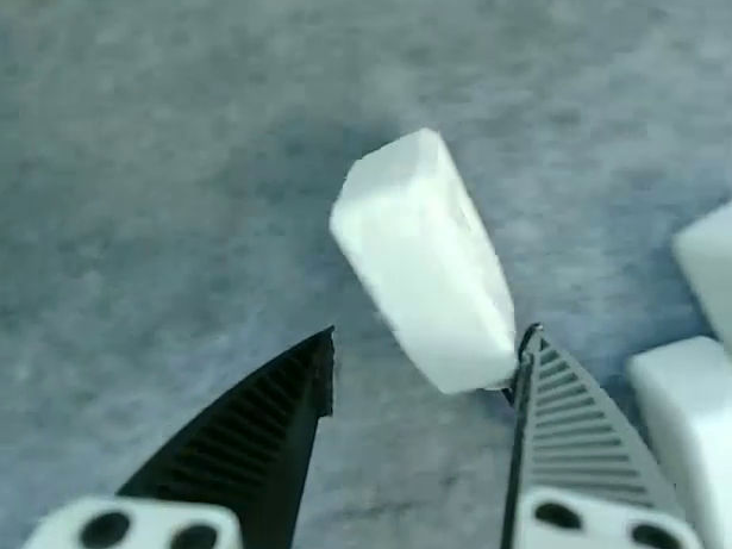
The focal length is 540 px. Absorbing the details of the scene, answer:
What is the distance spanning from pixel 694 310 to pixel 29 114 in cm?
16.2

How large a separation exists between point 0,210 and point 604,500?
0.14 metres

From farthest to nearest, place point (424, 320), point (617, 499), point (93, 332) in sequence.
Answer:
point (93, 332) → point (424, 320) → point (617, 499)

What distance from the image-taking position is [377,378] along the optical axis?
0.14 m

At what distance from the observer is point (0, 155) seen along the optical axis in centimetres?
12.5

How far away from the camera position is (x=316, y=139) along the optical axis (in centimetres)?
12.2

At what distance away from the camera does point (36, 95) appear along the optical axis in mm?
122

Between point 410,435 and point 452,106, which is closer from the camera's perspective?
point 452,106

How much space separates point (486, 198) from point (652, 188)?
3.7 cm

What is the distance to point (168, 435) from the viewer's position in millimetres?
148

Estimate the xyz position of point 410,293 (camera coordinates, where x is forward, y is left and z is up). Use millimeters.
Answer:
(107, -9, -4)

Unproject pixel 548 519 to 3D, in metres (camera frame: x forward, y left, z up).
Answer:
(0.076, -0.025, -0.034)

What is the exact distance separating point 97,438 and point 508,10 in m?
0.15

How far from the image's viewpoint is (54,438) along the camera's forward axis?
148 mm

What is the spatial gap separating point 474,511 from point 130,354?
0.331 feet

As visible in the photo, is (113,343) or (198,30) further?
(113,343)

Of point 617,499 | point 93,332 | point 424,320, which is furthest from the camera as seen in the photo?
point 93,332

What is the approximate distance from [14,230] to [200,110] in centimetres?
5.6

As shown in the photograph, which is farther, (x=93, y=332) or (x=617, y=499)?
(x=93, y=332)

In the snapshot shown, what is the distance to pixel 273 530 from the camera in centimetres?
8.9

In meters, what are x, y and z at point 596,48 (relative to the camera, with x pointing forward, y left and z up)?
(0.114, -0.048, 0.047)

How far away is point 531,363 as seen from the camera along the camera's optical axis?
11.2 cm

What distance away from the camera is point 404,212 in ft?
0.32
